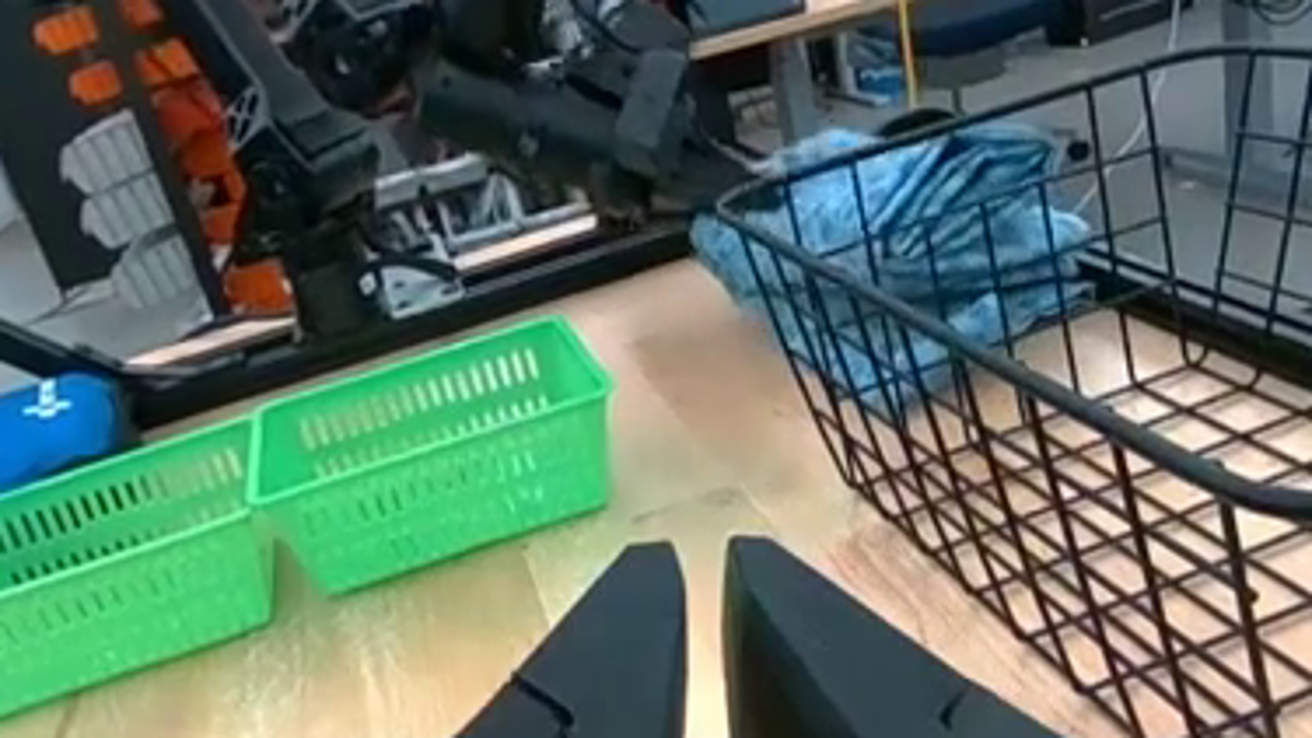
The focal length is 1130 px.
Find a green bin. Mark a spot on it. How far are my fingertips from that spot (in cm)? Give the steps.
Where the fingertips would meet: pixel (693, 582), depth ≈ 10.9 cm
Green bin: pixel (425, 456), depth ≈ 44.1 cm
Forward = object depth − fingertip depth = 44.1 − 10.9 = 33.2 cm
Right of the fingertips ≈ -7.3 cm
Down from the fingertips ≈ 0.7 cm
Total distance = √(forward² + right² + down²) = √(33.2² + (-7.3)² + 0.7²) = 34.0 cm
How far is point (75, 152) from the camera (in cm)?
257.8
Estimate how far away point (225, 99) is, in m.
0.681
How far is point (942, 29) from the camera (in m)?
2.995
